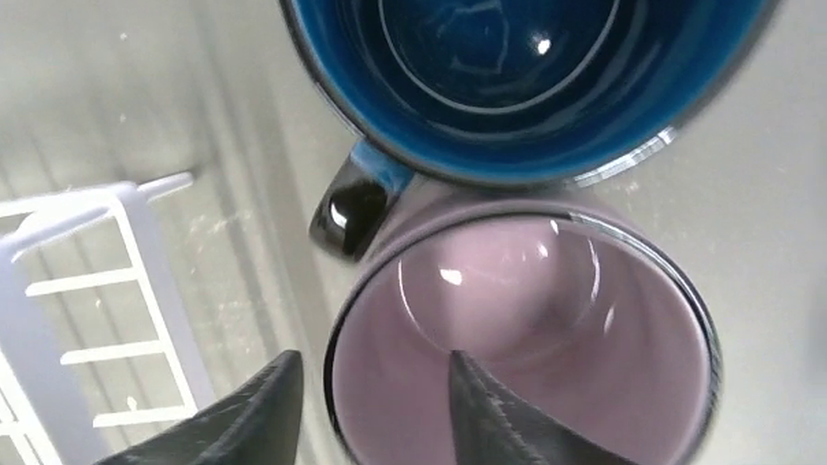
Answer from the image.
Swinging the camera left or right: which one points it more at the mauve cup at (x=573, y=308)?
=> right
If a hook dragged the mauve cup at (x=573, y=308) horizontally until it lined up with the picture's centre, would it move right or left?
=> left
If objects in the photo were listed from top to bottom, which of the blue cup at (x=481, y=71) or the mauve cup at (x=573, y=308) would come later?
=> the mauve cup
